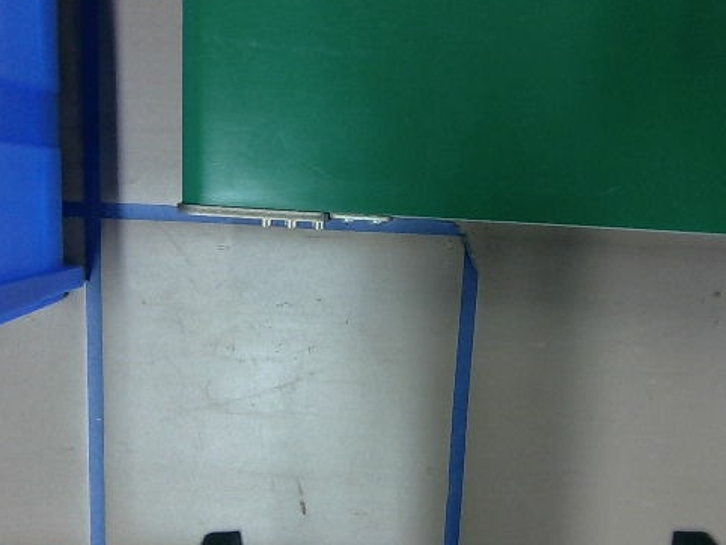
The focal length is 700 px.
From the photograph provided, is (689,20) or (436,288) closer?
(689,20)

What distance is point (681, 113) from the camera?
361 mm

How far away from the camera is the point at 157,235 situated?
45.3 cm

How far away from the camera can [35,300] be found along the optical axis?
15.65 inches

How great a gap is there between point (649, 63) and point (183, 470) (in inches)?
15.00

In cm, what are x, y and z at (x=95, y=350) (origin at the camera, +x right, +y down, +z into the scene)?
(-17.4, 5.1, 46.6)

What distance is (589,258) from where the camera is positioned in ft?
1.45

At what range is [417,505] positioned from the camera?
1.539ft

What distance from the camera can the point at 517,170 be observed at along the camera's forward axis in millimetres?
368

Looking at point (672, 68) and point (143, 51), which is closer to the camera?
point (672, 68)

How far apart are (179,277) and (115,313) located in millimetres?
49

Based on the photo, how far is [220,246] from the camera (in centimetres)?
45.2

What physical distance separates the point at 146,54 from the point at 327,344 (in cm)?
21.0

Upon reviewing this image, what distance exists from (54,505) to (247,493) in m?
0.13

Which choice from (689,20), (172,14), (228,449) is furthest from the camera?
(228,449)

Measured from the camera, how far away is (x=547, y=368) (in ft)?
1.48

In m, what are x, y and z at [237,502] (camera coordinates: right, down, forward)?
(-0.085, 0.156, 0.476)

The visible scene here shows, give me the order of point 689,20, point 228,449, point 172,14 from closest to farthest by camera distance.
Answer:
point 689,20 < point 172,14 < point 228,449

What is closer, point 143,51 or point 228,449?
point 143,51

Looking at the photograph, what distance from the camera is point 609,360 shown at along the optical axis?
1.473 feet

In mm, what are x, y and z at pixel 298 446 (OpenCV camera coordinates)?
(-43, 117, 468)

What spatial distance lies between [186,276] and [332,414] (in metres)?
0.13

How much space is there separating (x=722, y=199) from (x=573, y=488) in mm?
216
